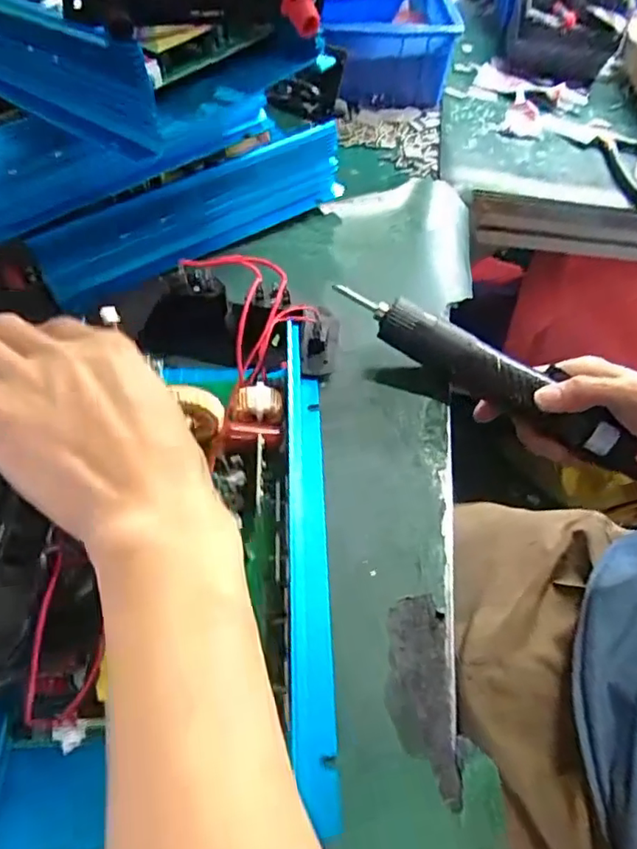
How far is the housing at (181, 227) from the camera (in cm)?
45.3
